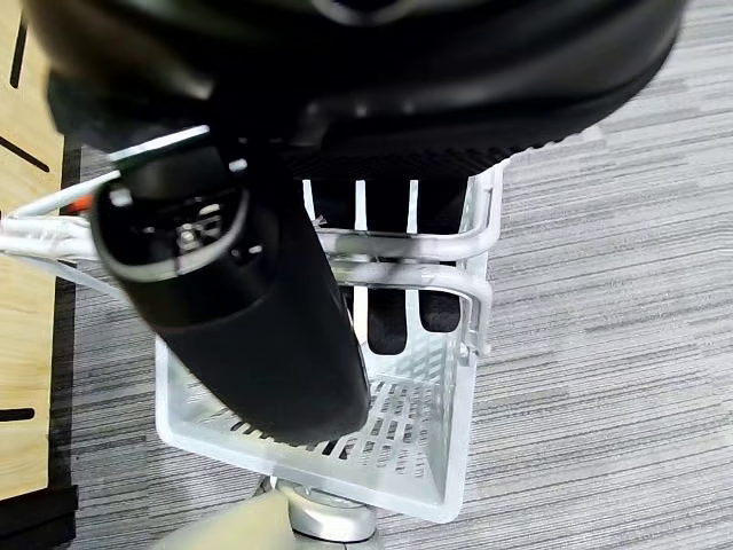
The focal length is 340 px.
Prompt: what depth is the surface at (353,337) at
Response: 3.0 in

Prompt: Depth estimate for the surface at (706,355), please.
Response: 22.0 in

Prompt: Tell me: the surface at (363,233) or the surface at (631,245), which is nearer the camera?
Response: The surface at (363,233)

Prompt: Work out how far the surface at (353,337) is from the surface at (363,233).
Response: 1.5 in

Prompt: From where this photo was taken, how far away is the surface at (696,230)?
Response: 24.3 in

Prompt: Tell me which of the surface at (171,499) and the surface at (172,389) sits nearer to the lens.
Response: The surface at (172,389)

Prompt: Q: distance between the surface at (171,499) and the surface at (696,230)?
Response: 40.1 in

